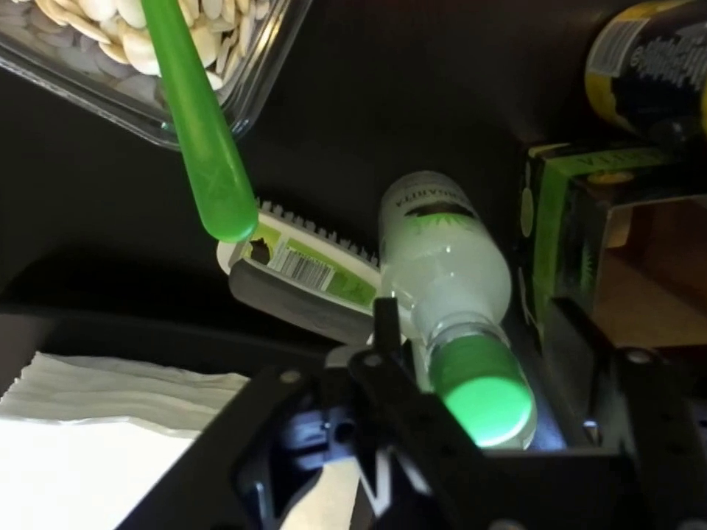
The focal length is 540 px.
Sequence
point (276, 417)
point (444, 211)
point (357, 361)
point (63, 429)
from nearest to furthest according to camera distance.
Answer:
point (276, 417)
point (357, 361)
point (444, 211)
point (63, 429)

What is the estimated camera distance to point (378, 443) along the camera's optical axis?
103 millimetres

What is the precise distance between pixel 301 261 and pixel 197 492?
184 millimetres

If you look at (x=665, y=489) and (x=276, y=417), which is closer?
(x=665, y=489)

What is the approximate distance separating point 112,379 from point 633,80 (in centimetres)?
27.1

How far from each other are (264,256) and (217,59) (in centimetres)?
9.2

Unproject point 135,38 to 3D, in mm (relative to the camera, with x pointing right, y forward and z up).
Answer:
(-85, 218, 89)

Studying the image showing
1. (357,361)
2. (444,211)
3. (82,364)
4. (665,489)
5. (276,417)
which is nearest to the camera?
(665,489)

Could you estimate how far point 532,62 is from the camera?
257 millimetres

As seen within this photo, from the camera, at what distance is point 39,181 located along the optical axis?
284mm

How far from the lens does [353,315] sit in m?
0.245

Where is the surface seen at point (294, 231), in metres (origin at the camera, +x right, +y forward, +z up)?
(-0.029, 0.265, 0.016)

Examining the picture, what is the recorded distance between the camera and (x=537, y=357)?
319 mm

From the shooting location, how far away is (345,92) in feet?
0.869

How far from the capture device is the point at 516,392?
0.439 ft

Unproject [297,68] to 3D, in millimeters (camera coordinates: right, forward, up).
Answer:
(-26, 261, 94)

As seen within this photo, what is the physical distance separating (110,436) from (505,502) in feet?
0.731

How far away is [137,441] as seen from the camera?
0.820 ft

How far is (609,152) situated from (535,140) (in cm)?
4.8

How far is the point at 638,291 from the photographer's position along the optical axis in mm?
229

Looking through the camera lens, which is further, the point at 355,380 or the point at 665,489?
the point at 355,380

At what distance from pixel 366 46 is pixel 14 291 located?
21.7cm

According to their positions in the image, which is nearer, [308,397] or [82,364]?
[308,397]
